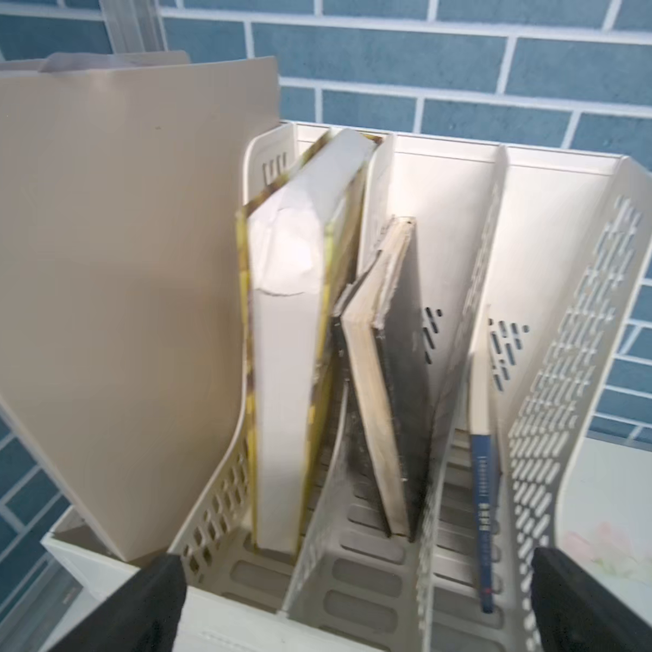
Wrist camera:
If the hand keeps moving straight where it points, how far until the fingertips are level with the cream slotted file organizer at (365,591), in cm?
About 11.3 centimeters
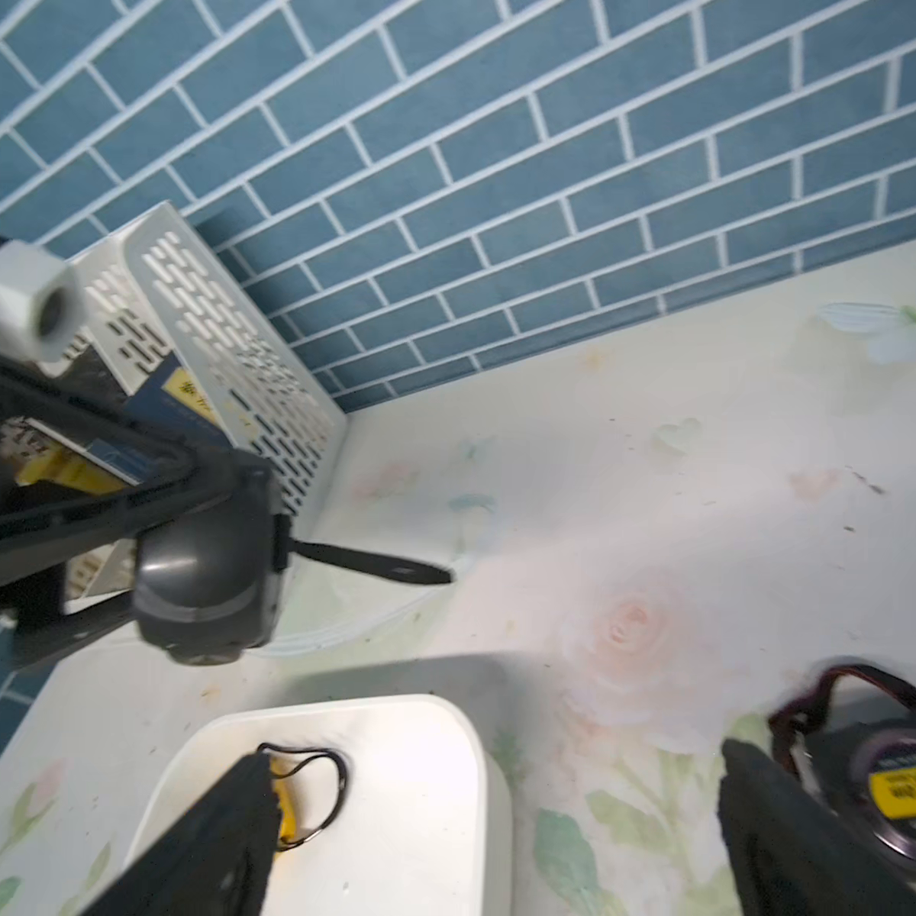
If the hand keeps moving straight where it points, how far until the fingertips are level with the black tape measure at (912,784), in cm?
About 7.7 centimeters
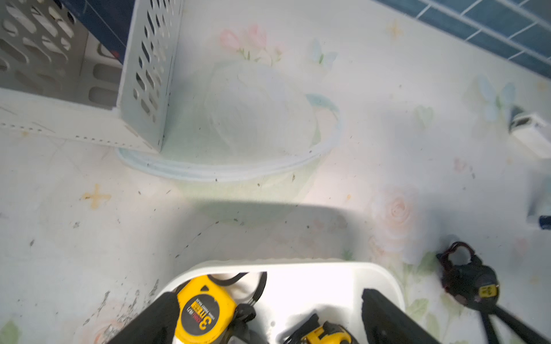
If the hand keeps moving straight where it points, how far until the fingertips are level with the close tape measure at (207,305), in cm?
About 5.6 centimeters
